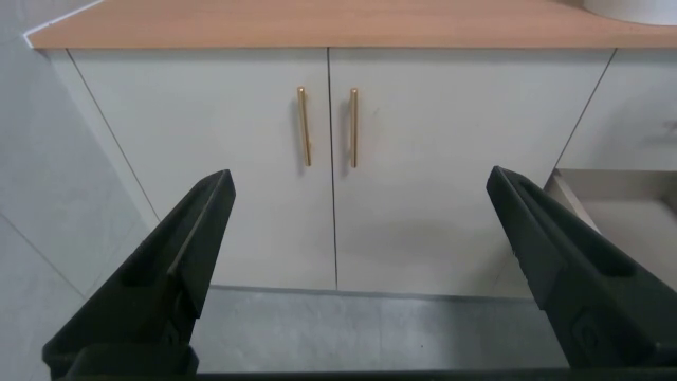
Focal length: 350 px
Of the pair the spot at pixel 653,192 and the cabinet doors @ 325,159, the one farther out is the spot at pixel 653,192.
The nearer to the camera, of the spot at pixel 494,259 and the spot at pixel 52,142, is the spot at pixel 52,142.
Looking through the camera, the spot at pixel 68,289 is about 60.8 cm away.
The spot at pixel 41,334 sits 55.9 cm from the camera.
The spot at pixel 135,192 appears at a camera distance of 73.8 cm.
